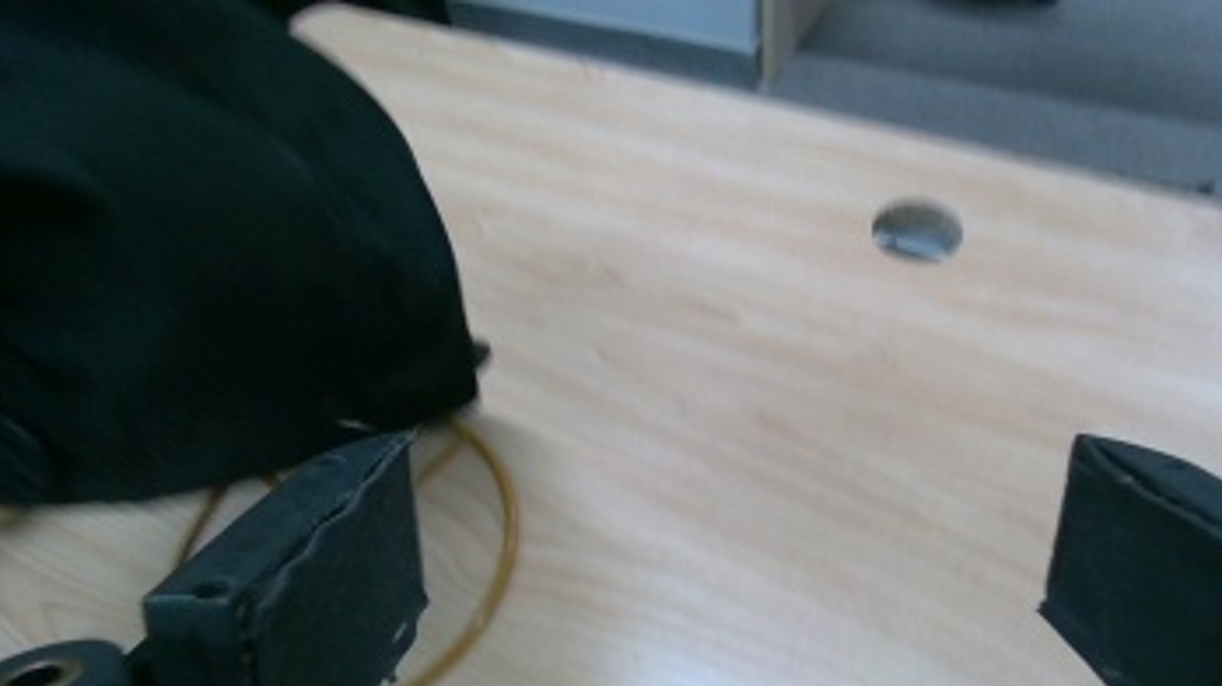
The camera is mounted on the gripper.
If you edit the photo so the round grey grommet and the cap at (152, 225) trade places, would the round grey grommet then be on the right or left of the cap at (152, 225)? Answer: left
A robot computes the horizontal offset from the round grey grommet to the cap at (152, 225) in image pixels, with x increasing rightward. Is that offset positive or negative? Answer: negative
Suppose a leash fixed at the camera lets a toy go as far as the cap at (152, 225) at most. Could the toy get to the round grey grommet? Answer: no
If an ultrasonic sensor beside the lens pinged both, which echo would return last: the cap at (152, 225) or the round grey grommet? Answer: the round grey grommet
